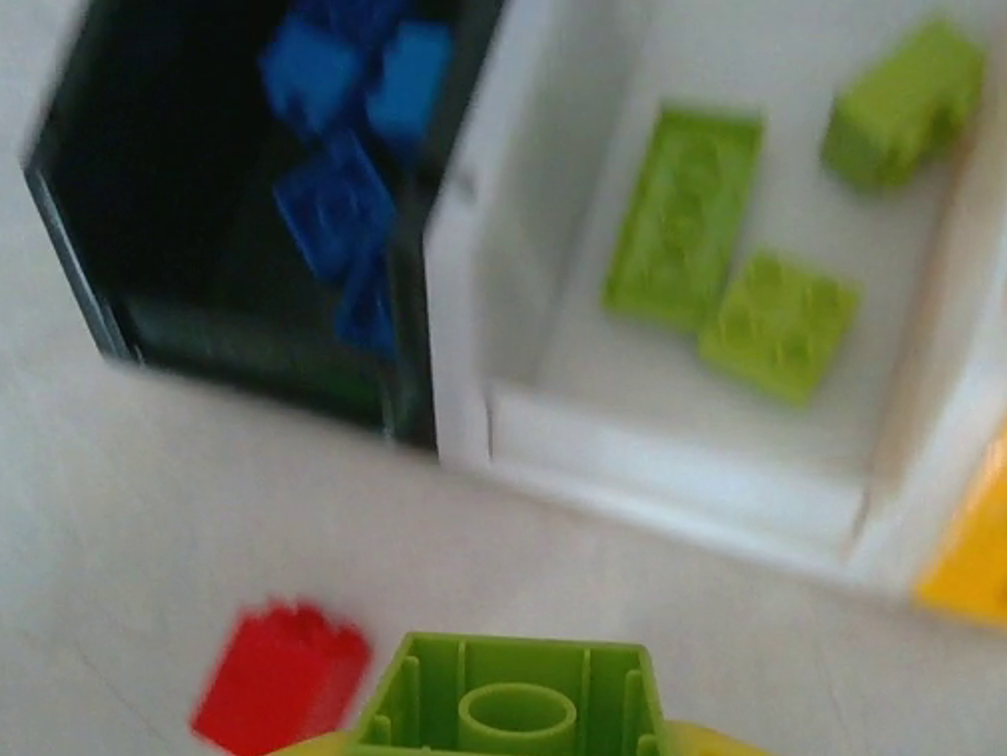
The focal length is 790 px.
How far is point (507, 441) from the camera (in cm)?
20.2
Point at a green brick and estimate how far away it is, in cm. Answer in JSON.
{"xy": [669, 272], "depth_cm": 22.5}
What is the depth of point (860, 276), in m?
0.221
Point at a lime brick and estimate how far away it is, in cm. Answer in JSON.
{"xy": [908, 108], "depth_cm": 20.0}
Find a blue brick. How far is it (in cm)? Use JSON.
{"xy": [335, 204], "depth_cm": 24.5}
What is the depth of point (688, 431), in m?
0.227
